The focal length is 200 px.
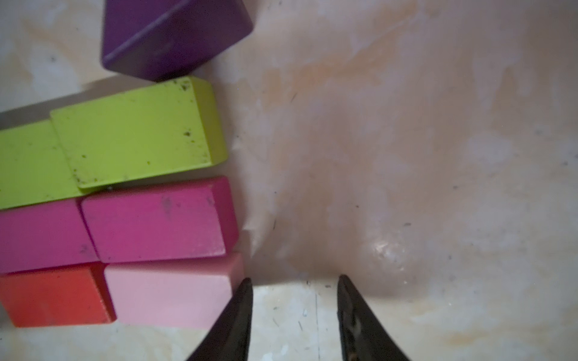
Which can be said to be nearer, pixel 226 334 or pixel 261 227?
pixel 226 334

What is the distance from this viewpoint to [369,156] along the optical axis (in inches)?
3.26

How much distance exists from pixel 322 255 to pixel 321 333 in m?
0.042

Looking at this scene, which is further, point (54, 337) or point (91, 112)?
point (54, 337)

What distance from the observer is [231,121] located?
8.5 cm

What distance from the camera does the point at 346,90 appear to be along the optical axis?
0.257 feet

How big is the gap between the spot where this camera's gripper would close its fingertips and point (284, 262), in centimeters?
1.3

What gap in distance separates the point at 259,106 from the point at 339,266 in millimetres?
76

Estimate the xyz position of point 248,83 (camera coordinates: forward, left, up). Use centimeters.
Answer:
(8.1, 1.7, 3.5)

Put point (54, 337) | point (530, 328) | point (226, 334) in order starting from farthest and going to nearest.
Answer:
point (54, 337) > point (530, 328) > point (226, 334)

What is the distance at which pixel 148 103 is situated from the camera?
7.2 cm

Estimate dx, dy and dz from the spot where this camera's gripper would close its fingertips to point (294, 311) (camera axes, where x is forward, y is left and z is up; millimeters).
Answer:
(8, -2, -13)

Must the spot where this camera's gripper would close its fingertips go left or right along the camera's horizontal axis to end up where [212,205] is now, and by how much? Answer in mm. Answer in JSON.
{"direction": "left", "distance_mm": 31}

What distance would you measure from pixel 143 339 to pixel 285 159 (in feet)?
0.432

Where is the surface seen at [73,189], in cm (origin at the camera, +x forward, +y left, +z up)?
(8.4, 9.0, -0.5)

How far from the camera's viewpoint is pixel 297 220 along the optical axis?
0.092m

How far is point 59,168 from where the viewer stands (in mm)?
82

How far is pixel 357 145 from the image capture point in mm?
82

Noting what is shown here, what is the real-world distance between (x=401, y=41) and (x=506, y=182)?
6.6 cm

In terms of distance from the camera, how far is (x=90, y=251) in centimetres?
9.0

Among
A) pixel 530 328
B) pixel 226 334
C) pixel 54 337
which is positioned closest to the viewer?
pixel 226 334

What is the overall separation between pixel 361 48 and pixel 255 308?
121 mm

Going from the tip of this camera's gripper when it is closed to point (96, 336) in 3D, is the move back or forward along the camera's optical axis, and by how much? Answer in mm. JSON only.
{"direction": "forward", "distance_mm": 27}

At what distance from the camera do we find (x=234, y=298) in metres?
0.082

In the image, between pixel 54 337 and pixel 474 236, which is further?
pixel 54 337

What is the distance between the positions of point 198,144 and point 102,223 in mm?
57

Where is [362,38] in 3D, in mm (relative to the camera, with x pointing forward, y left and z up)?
(74, -26, 48)
